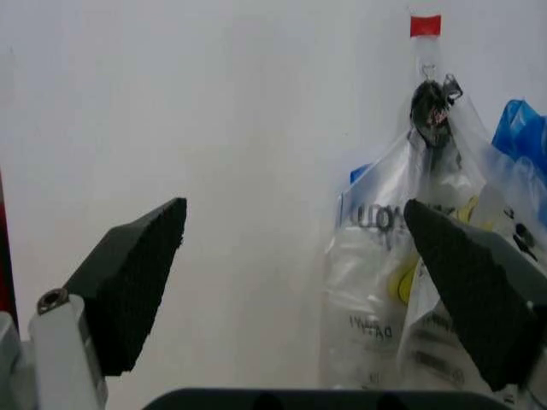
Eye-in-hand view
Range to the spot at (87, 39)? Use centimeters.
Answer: approximately 49.6cm
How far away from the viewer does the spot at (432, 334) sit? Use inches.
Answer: approximately 19.4in
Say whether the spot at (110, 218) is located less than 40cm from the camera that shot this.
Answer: no
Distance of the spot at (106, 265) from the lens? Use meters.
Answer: approximately 0.081m
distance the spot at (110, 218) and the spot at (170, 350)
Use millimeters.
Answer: approximately 233mm
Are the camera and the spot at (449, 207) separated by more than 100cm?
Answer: no
